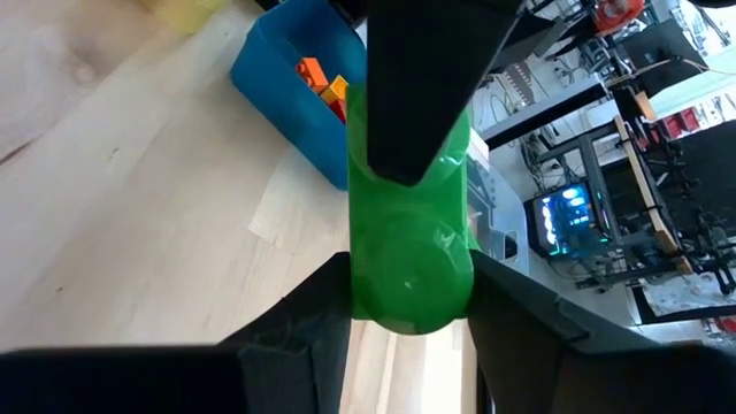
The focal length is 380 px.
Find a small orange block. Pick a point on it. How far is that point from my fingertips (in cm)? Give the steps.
Where the fingertips would meet: pixel (399, 270), depth ≈ 10.9 cm
Small orange block: pixel (307, 62), depth ≈ 37.9 cm
Ahead = object depth - fingertip depth = 37.9 - 10.9 = 27.0 cm
Right of the fingertips ≈ -6.6 cm
Down from the fingertips ≈ -16.4 cm
Total distance = √(ahead² + right² + down²) = √(27.0² + (-6.6)² + (-16.4)²) = 32.3 cm
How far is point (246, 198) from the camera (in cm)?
31.9
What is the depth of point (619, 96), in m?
3.451
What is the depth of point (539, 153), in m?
3.751
